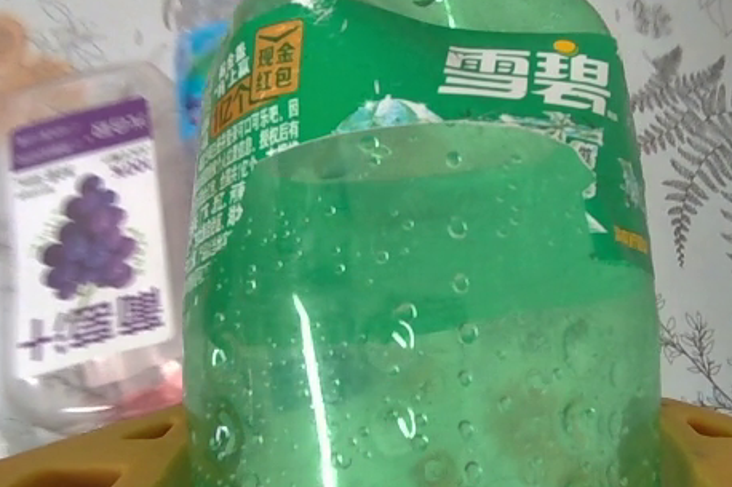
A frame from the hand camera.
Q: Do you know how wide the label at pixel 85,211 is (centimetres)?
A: It's about 5.3 centimetres across.
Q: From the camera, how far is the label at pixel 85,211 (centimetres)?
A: 21.7 centimetres or so.
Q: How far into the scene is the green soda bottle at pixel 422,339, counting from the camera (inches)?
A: About 2.3 inches from the camera.
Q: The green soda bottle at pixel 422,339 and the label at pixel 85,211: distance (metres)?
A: About 0.198 metres, straight-line.
